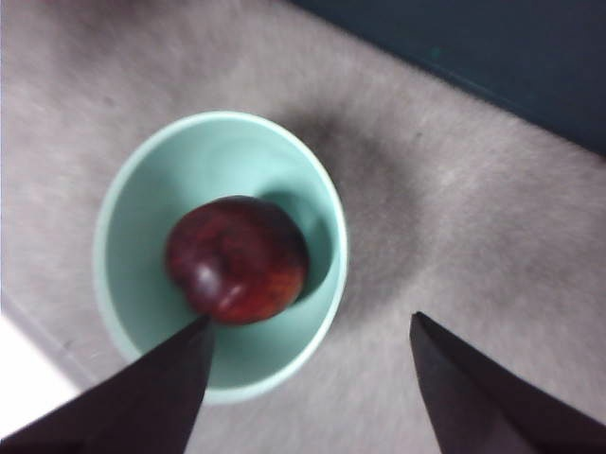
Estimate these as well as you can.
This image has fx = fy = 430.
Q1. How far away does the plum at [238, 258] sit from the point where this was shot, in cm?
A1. 17.7 cm

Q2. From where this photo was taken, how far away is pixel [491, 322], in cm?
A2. 19.5 cm

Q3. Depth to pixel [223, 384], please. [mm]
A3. 180 mm

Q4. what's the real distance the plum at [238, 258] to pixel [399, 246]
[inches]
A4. 3.2 in

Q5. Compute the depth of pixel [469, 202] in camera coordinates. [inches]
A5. 7.9 in

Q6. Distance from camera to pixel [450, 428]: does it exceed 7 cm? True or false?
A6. True

